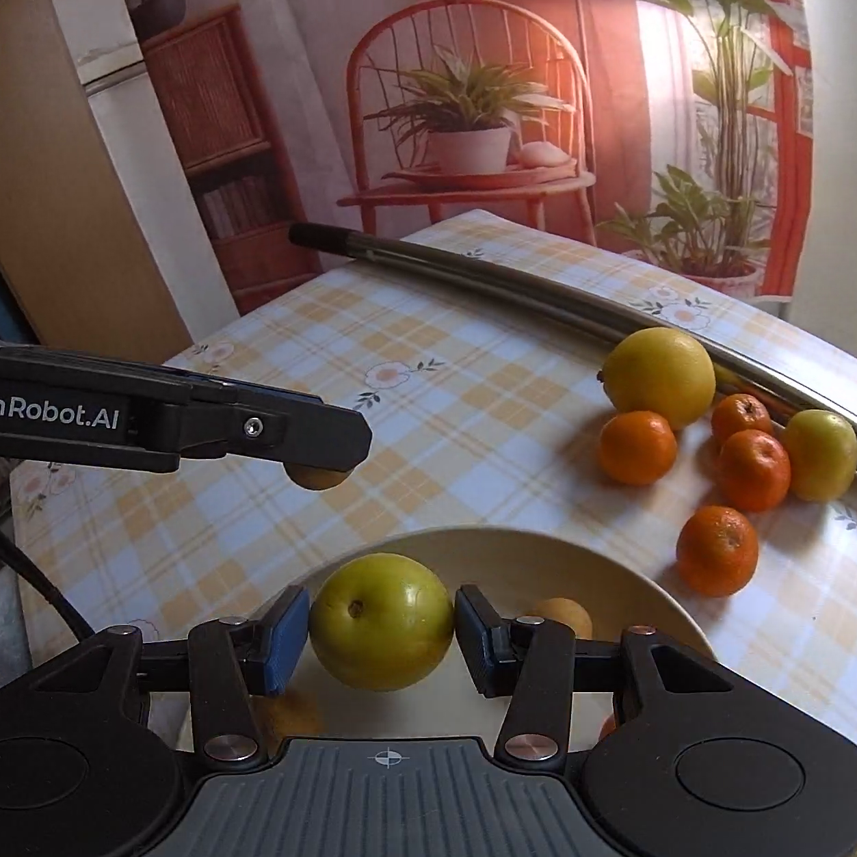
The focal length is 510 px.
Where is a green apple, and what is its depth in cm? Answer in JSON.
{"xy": [382, 620], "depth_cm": 11.9}
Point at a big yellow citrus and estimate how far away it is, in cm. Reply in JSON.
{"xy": [659, 375], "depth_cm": 22.0}
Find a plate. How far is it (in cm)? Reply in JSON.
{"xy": [622, 574], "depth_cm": 17.4}
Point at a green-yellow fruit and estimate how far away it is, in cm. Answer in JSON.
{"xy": [820, 455], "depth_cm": 17.5}
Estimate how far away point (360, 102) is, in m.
0.690
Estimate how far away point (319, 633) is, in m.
0.128
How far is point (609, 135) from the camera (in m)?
0.671
